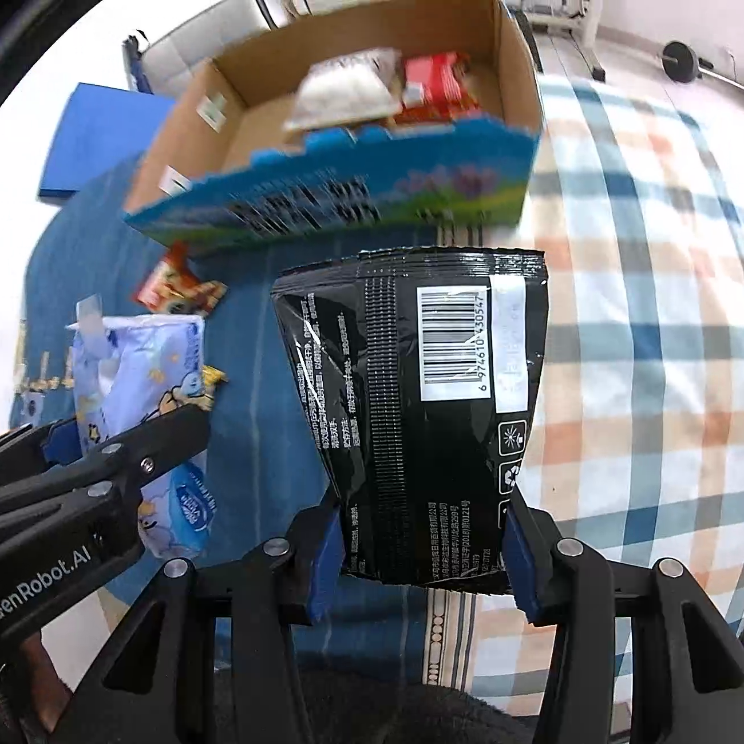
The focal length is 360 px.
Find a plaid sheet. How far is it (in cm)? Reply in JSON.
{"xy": [655, 453], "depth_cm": 16.7}
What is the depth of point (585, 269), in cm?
17.7
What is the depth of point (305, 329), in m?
0.081
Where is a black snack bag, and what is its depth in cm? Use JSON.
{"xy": [416, 352], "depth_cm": 8.0}
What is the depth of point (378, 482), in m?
0.089
